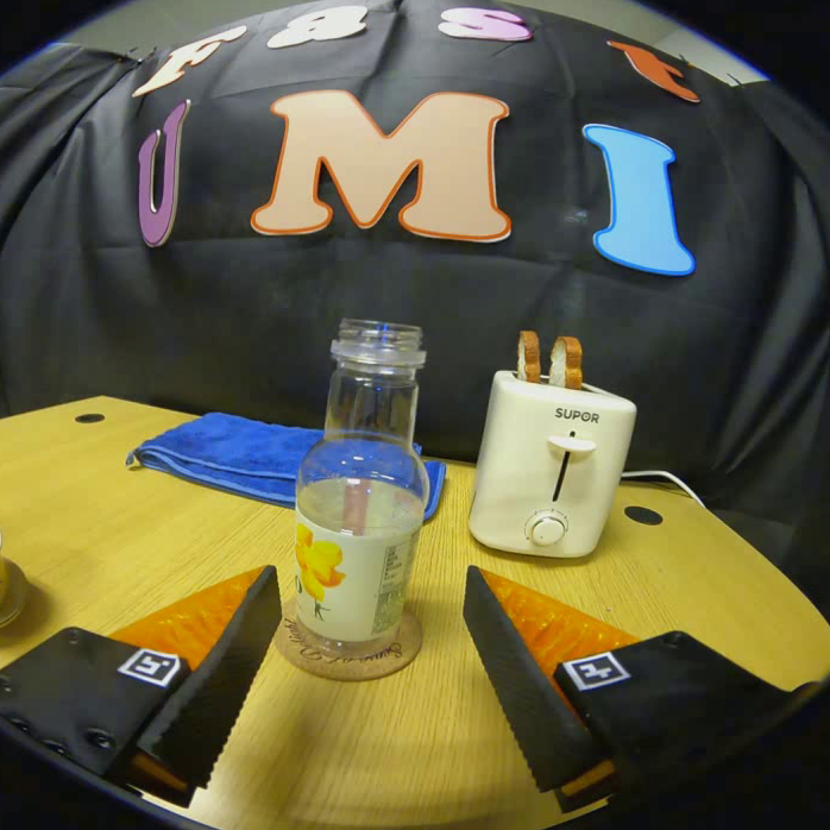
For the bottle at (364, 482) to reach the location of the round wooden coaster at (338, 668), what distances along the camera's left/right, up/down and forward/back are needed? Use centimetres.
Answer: Left by 1.5 centimeters, down by 11.0 centimeters and forward by 1.4 centimeters
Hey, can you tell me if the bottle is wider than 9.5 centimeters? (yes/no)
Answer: No
